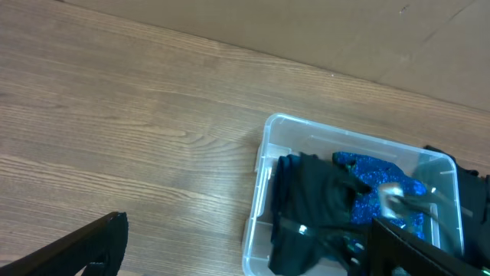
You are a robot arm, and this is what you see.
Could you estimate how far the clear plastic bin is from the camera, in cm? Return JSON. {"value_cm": 50.0}
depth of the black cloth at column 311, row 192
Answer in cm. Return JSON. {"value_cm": 38.7}
